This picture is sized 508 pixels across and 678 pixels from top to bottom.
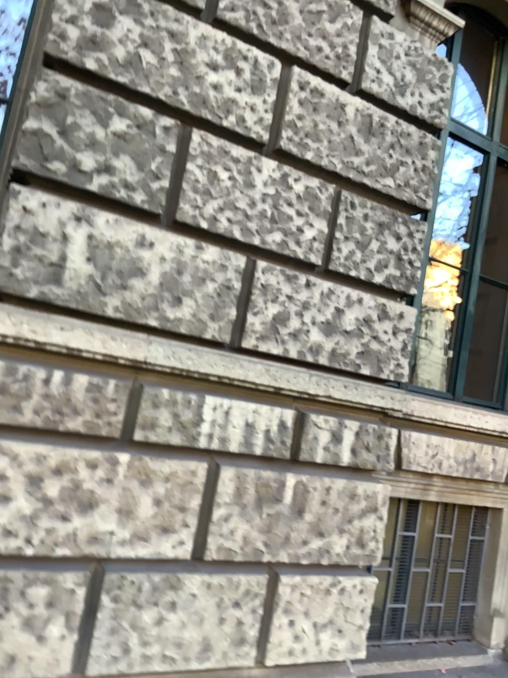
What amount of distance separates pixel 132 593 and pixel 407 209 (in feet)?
8.15

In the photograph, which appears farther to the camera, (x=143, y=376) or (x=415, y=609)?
(x=415, y=609)

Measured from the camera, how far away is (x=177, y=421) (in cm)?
262

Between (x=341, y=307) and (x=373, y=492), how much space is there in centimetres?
106

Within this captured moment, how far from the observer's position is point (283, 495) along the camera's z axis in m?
2.87

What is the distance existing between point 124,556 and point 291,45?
2.63 m

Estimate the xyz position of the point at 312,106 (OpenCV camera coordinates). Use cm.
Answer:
(31, -119, 299)

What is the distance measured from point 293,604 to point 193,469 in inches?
36.4

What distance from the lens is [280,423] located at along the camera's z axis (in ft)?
9.45

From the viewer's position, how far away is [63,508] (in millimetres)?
2367

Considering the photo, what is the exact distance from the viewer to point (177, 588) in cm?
260

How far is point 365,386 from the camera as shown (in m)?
3.15

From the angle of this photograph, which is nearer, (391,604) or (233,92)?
(233,92)

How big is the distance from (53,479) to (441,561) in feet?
9.72

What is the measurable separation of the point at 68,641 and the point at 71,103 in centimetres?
228

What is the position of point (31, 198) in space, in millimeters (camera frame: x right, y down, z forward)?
(-903, -542, 2309)

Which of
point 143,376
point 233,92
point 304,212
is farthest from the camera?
point 304,212

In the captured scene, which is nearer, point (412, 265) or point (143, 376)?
point (143, 376)

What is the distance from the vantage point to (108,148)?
2.49m

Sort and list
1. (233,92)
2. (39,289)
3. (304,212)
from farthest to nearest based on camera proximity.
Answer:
(304,212), (233,92), (39,289)

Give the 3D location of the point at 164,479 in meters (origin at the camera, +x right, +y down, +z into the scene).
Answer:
(-0.41, 0.67, 2.59)

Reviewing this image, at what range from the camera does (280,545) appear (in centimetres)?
286

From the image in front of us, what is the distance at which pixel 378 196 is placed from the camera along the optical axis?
319 cm
